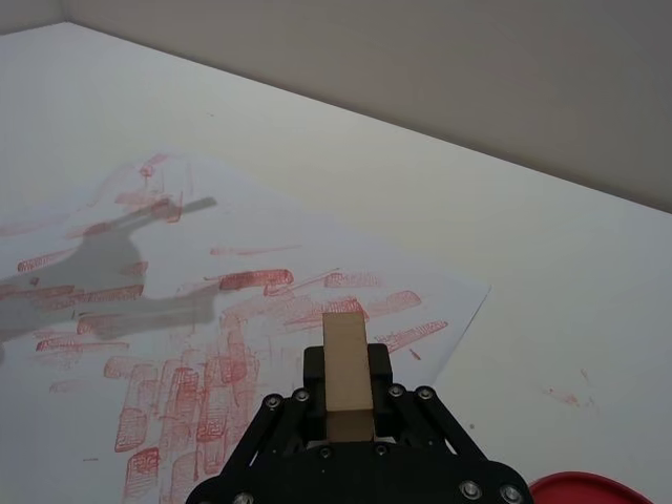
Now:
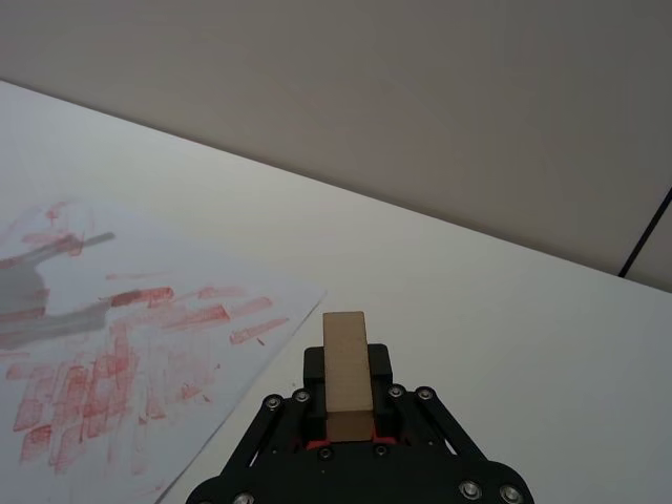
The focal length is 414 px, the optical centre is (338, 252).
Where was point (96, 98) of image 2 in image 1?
[187, 44]
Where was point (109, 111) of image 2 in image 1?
[200, 60]
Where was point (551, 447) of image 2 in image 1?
out of view
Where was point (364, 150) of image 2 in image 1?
[517, 107]
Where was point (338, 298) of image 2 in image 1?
[505, 299]
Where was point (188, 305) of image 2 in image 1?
[313, 294]
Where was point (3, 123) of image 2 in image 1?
[94, 72]
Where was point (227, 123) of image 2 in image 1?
[337, 72]
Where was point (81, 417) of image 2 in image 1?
[194, 441]
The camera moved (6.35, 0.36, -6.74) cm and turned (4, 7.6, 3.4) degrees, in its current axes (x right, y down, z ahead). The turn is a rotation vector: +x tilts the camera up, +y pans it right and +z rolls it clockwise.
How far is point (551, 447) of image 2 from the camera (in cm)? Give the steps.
Same point in image 1: out of view, so can't triangulate
Estimated depth ≈ 22.5 cm
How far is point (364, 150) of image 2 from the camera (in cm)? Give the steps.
Same point in image 1: (517, 107)
Lens distortion: small
Without the rotation = (517, 107) rotated by (-4, -7.6, -3.4) degrees = (445, 136)
Disparity in x = 445 - 364 = 81 px
Pixels from centre = 445 - 338 = 107 px
Depth = (focal length × move right - pixels from centre × move ahead) / disparity = (414 × 6.35 - 107 × (-6.74)) / 81 = (2628.9 - (-721.18)) / 81 = 3350.08 / 81 = 41.4 cm
